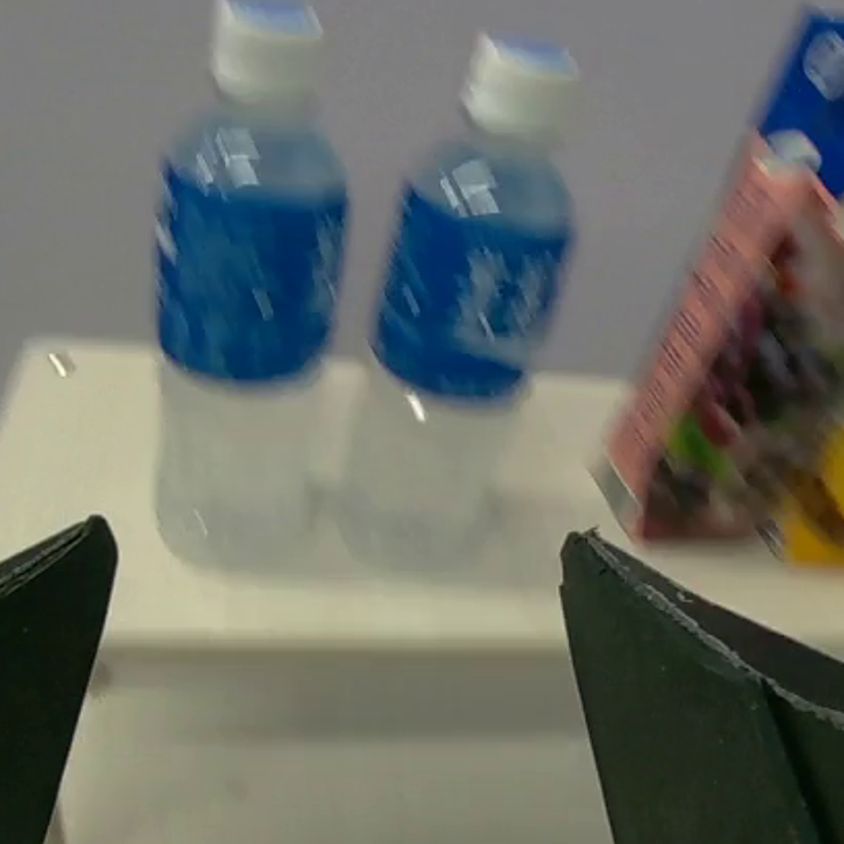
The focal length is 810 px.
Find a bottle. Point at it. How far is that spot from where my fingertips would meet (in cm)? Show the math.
Where the fingertips would meet: at (335, 546), depth ≈ 14.9 cm
Bottle: at (253, 216), depth ≈ 24.5 cm
Forward = object depth - fingertip depth = 24.5 - 14.9 = 9.6 cm
Right of the fingertips ≈ -2.9 cm
Down from the fingertips ≈ -8.9 cm
Straight-line distance = √(forward² + right² + down²) = √(9.6² + (-2.9)² + (-8.9)²) = 13.4 cm
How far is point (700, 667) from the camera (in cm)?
8.8
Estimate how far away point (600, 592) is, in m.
0.125
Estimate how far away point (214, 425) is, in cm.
29.7
